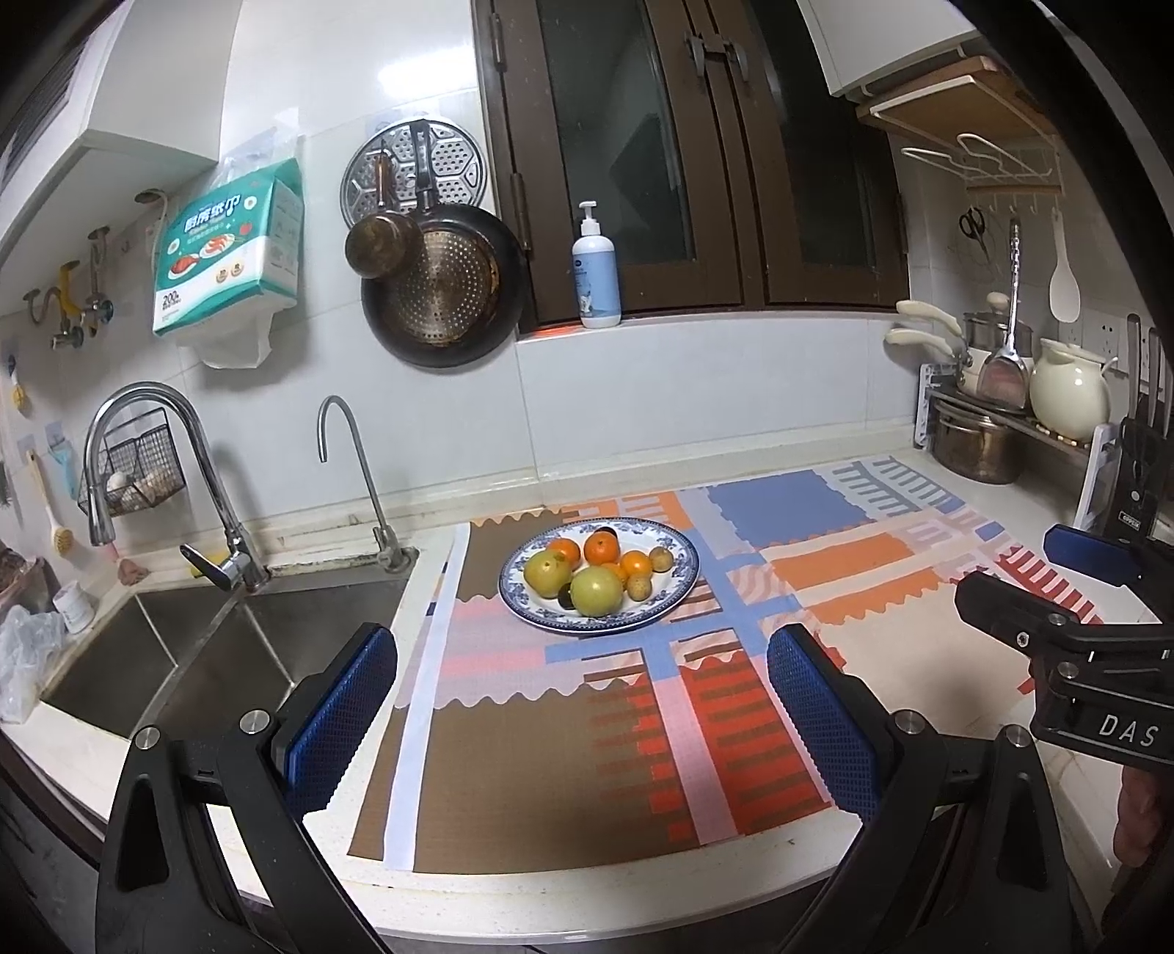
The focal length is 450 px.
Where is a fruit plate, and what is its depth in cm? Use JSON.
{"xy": [637, 534], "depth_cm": 54.7}
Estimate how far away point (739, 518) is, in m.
0.561
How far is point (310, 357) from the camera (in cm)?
55.1
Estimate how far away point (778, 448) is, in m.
0.667
